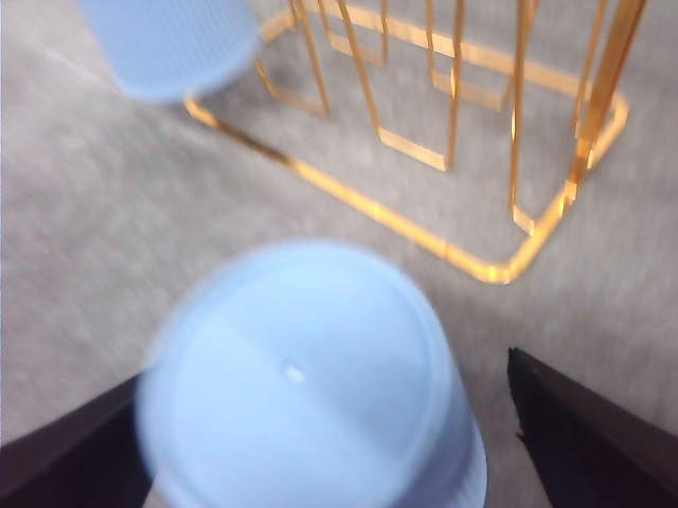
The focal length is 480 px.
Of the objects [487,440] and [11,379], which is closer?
[487,440]

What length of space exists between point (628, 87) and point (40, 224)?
32.9cm

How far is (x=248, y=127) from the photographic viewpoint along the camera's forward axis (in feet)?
0.939

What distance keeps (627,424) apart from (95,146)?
0.312 metres

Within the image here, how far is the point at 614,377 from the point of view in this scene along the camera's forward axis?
0.586ft

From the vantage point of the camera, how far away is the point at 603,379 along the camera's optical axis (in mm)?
179

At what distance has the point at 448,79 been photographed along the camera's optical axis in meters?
0.280

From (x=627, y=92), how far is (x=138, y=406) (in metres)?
0.271

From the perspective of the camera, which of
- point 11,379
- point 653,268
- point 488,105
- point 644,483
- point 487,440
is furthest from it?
point 488,105

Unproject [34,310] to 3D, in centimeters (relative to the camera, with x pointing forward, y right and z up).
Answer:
(23.9, -15.5, -2.9)

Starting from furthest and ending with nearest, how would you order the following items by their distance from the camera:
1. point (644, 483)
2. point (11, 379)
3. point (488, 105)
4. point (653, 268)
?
point (488, 105)
point (11, 379)
point (653, 268)
point (644, 483)

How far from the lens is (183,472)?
8.0cm

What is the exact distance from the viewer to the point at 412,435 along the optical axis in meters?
0.077

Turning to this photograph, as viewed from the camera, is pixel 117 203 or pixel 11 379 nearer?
pixel 11 379

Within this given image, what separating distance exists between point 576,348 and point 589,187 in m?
0.081

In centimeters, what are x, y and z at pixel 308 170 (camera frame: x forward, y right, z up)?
(25.9, -2.1, 4.4)

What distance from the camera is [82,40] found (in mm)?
371

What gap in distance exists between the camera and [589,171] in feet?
0.752

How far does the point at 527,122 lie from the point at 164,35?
18.3 cm

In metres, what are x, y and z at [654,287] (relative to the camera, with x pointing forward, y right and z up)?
(0.195, 0.124, -0.014)

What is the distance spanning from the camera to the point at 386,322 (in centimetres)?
8.8

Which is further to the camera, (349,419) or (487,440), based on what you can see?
(487,440)

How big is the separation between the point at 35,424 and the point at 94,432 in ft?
0.512
